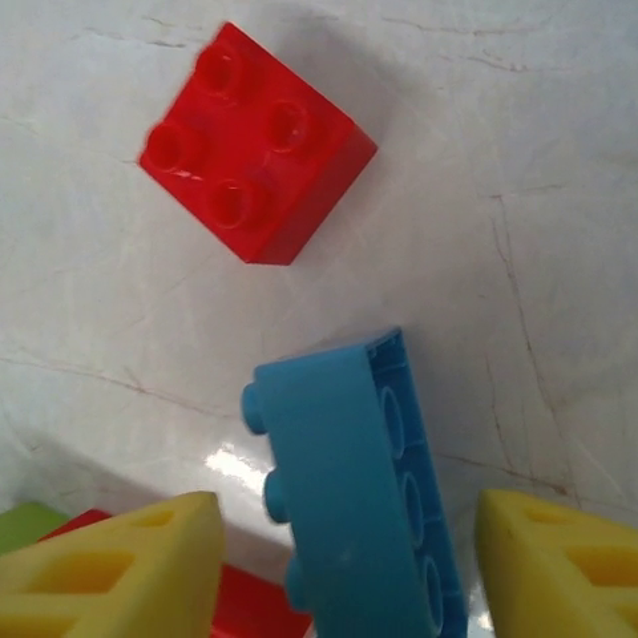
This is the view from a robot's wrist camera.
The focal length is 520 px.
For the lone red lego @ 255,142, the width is 1.4 inches.
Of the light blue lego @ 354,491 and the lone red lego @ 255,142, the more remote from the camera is the lone red lego.
